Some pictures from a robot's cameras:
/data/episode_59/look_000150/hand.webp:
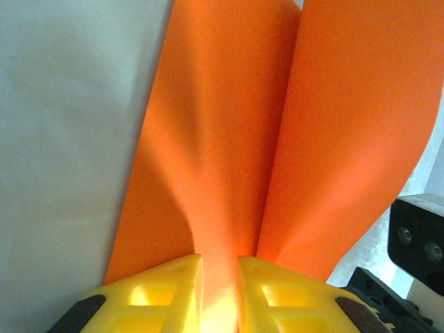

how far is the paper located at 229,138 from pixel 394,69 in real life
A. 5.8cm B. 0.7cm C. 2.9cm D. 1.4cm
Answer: A
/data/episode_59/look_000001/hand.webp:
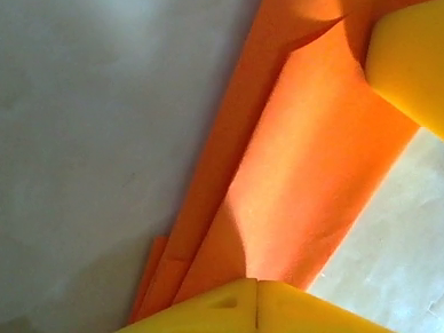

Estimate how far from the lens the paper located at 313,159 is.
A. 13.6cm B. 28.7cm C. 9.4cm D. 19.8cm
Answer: C
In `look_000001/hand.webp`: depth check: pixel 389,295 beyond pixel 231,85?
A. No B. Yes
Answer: B
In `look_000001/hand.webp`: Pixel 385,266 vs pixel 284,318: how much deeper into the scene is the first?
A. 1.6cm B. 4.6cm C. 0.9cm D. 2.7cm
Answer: B
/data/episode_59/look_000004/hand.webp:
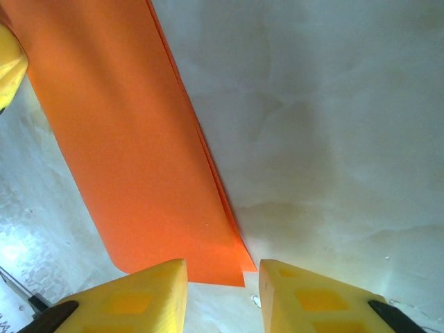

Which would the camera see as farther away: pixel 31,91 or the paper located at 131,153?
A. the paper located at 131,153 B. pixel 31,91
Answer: B
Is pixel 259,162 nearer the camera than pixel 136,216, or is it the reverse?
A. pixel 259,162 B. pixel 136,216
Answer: A
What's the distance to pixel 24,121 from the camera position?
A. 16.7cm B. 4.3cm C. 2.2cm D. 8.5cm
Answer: A
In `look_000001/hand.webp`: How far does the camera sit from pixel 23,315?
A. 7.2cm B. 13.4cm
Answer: A
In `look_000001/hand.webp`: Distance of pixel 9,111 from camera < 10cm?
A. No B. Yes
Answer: B
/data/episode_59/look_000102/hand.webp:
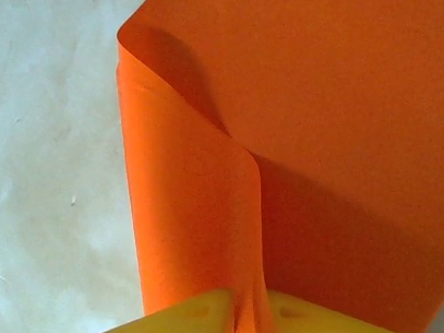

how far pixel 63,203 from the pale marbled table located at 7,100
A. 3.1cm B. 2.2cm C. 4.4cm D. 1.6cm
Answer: C
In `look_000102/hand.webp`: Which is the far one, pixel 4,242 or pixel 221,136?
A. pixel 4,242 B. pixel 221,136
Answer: A
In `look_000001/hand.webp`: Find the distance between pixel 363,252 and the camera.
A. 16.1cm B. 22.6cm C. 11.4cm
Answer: C
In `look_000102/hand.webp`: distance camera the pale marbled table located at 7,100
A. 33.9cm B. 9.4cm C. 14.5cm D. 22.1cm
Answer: C
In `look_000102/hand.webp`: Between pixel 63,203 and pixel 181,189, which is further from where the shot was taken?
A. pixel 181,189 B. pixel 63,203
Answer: B
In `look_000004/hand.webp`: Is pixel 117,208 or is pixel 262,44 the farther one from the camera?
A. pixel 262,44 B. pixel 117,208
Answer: B
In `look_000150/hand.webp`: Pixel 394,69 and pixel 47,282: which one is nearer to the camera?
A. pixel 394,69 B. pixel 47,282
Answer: B
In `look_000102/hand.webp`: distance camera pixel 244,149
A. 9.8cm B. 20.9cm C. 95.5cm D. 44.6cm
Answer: A
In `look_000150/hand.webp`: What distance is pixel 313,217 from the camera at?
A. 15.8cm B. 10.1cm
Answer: B
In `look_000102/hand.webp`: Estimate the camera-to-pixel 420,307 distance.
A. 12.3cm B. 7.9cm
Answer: B
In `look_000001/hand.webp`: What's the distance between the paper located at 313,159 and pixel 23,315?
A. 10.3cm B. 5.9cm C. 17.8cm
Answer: B
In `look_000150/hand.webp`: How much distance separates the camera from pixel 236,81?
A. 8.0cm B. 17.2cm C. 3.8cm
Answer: A
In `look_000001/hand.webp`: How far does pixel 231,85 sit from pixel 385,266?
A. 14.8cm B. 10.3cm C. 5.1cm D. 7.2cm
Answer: D
